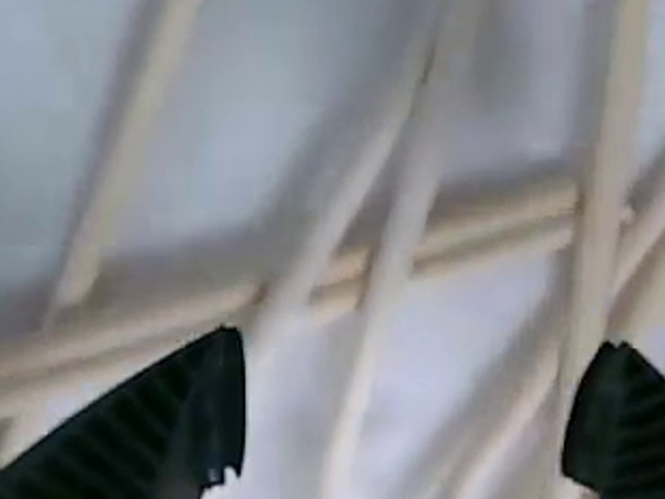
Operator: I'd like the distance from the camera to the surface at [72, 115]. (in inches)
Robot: Approximately 5.7 in.
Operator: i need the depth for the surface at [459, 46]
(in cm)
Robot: I'd estimate 14.8 cm.
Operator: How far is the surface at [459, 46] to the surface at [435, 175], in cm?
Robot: The distance is about 2.0 cm.
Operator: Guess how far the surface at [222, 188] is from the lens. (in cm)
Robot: Maybe 14.9 cm.
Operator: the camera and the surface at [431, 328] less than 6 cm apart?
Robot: No
